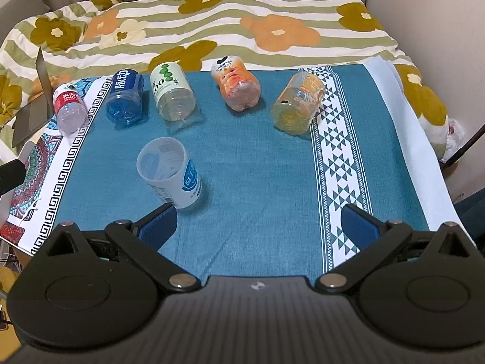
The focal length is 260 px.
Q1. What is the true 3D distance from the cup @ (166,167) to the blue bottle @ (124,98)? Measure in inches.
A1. 6.1 inches

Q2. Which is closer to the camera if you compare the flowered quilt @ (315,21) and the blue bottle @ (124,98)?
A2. The blue bottle

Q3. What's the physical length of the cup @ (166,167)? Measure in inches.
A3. 3.5 inches

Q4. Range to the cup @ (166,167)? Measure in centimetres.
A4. 28.9 centimetres

